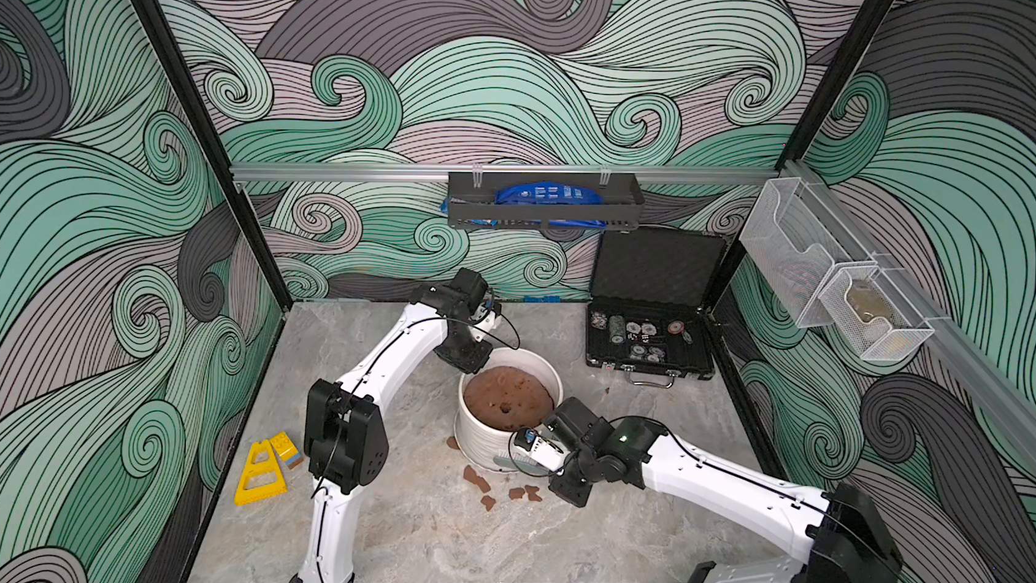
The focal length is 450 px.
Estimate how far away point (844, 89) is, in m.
0.824
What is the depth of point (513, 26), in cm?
77.3
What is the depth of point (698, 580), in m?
0.667
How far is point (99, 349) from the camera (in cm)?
65.9
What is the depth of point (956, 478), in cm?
63.5
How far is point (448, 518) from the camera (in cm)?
86.0
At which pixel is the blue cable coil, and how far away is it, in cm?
(542, 194), 93.9 cm
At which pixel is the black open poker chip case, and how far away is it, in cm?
(651, 284), 115.2 cm
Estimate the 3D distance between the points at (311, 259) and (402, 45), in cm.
57.0
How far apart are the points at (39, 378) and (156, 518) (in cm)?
33.3
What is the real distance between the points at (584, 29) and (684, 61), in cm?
20.5
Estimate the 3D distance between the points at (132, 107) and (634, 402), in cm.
111.0
